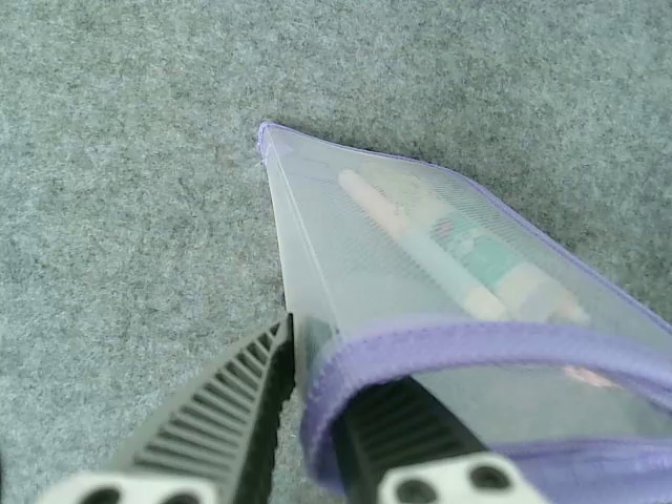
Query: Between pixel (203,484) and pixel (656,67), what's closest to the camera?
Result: pixel (203,484)
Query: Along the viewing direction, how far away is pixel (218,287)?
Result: 28.0 centimetres
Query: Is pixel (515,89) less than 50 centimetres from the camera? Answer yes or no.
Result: yes
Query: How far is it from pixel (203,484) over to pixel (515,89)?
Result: 30.4 centimetres
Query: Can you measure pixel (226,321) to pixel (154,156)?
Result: 10.5 centimetres
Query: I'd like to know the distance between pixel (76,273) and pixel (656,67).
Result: 39.2 centimetres
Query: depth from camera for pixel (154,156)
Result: 27.6 centimetres
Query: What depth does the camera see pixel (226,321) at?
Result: 28.0 centimetres
